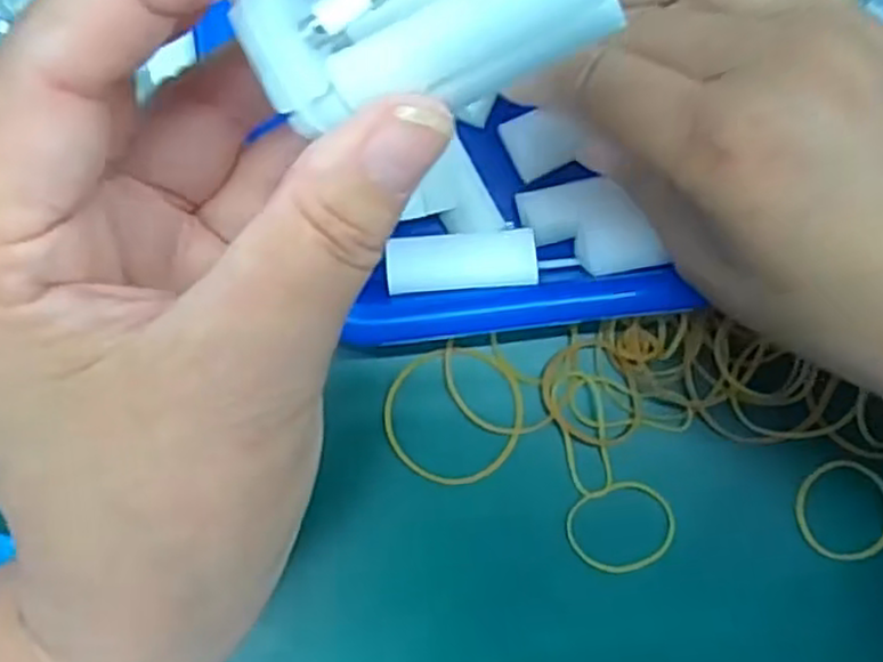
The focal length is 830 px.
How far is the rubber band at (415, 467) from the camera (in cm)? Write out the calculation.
Endpoints: (383, 416), (524, 416)
Actual size ≈ 4.5 cm
Apparent size = 524 - 383 = 141 px
Distance from the camera = focal length · actual size / apparent size = 830 · 4.5 / 141 = 26.5 cm
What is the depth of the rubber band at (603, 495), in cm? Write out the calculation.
Endpoints: (564, 527), (676, 527)
Actual size ≈ 3.6 cm
Apparent size = 676 - 564 = 112 px
Distance from the camera = focal length · actual size / apparent size = 830 · 3.6 / 112 = 26.7 cm
